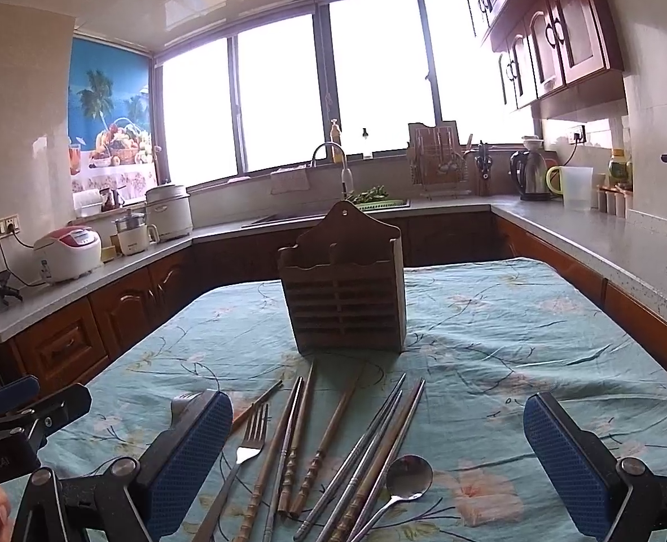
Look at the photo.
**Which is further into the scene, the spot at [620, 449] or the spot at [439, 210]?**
spot at [439, 210]

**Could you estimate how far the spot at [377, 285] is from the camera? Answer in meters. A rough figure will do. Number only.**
0.4

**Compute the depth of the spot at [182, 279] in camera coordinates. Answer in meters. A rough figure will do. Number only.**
1.5

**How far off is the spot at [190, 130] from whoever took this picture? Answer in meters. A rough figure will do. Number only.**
2.1

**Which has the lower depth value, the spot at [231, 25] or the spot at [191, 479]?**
spot at [191, 479]

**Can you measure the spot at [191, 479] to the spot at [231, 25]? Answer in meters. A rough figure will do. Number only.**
2.5

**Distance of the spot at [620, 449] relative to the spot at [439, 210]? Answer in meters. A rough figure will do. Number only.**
1.2

